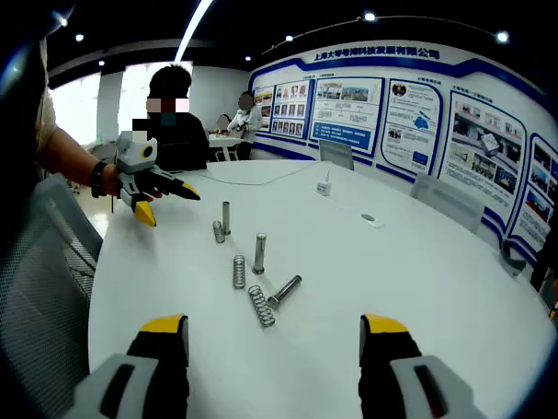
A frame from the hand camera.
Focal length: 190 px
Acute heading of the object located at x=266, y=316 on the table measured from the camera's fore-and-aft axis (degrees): 28
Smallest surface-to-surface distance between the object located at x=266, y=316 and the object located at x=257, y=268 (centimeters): 2.5
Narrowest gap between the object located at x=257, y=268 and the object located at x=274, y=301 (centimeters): 4.1
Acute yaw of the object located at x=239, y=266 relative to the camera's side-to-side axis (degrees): 82
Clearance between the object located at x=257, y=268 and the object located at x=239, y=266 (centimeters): 1.0
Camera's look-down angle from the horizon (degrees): 24
